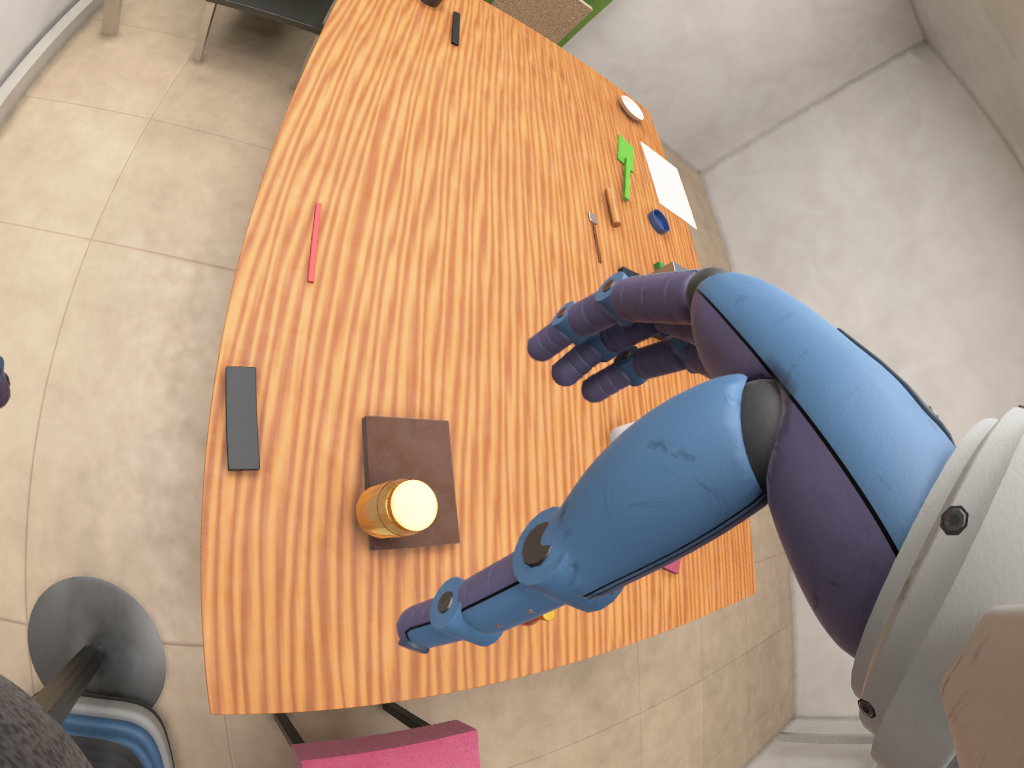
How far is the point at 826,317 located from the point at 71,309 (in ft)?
15.175

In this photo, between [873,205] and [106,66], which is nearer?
[106,66]

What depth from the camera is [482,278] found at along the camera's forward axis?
3.427 ft

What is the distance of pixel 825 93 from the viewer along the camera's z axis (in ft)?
10.923

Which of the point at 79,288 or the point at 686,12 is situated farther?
the point at 686,12

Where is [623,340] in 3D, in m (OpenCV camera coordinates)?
(0.049, -0.019, 0.206)

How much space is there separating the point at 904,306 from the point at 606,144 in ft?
9.570

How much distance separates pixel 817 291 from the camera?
3.450 meters

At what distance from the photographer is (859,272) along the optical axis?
313.8 centimetres

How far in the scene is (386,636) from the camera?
67.7cm

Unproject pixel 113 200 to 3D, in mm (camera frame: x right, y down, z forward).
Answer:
(-1379, -635, 1164)

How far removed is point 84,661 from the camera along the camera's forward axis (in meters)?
0.663

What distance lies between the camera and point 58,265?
1.005 m

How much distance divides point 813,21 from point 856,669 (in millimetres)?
4709

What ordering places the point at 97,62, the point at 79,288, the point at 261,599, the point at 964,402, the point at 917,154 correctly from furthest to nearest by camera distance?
the point at 917,154
the point at 964,402
the point at 97,62
the point at 79,288
the point at 261,599

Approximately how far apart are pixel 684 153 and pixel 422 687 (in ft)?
16.546

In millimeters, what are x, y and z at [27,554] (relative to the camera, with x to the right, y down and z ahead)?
(-1326, 467, 763)

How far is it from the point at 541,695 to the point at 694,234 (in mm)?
3712

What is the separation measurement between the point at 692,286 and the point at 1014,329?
400.8cm

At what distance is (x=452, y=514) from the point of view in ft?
2.624

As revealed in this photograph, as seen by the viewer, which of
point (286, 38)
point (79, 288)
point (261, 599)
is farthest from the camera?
point (286, 38)

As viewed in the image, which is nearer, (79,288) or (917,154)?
(79,288)

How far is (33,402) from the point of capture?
88.6 centimetres
